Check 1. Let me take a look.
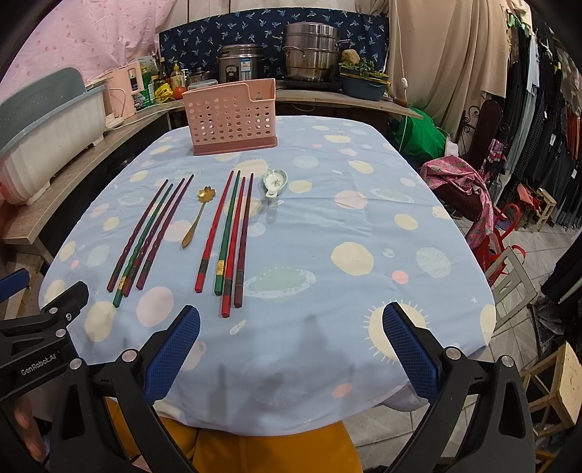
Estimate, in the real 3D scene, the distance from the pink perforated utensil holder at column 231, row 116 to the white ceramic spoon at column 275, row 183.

As the crow flies, the pink perforated utensil holder at column 231, row 116 to the white ceramic spoon at column 275, row 183 is 7.4 inches.

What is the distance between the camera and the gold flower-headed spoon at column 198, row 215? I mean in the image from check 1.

Measured from the camera, the gold flower-headed spoon at column 198, row 215 is 11.5 inches away.

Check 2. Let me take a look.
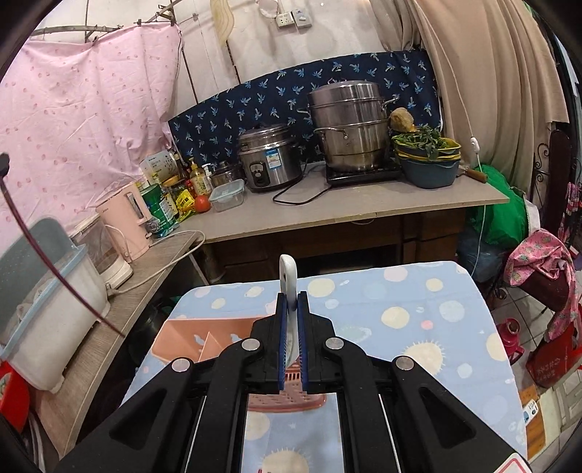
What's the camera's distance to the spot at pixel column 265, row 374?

From the lens, the spot at pixel column 265, row 374 is about 2.7 inches away.

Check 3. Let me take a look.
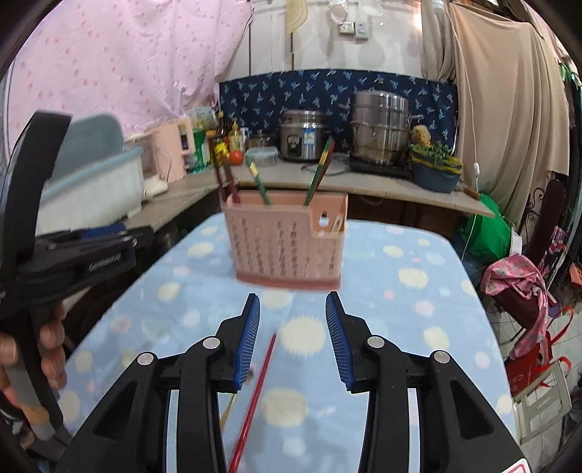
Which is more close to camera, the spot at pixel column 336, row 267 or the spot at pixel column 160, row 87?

The nearer to the camera, of the spot at pixel column 336, row 267 and the spot at pixel column 160, row 87, is the spot at pixel column 336, row 267.

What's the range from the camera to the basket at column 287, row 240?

The estimated depth of the basket at column 287, row 240 from the camera is 12.9 inches.

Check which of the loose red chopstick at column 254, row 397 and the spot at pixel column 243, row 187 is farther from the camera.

Of the loose red chopstick at column 254, row 397 and the spot at pixel column 243, row 187, the one sitting further away is the spot at pixel column 243, row 187.

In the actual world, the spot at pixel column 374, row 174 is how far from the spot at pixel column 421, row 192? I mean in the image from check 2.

The 3D distance between the spot at pixel column 374, row 174 and the spot at pixel column 421, row 192 comes to 7.2 inches.

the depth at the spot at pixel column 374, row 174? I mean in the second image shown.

The camera is separated from the spot at pixel column 374, row 174 by 28.6 inches.

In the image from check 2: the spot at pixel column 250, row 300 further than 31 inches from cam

no

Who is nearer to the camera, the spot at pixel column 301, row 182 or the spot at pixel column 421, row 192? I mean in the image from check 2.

From the camera's viewpoint, the closer of the spot at pixel column 301, row 182 and the spot at pixel column 421, row 192 is the spot at pixel column 421, row 192.

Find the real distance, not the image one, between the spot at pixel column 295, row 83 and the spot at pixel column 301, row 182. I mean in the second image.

The estimated distance from the spot at pixel column 301, row 182 to the spot at pixel column 295, row 83 is 20.0 inches.

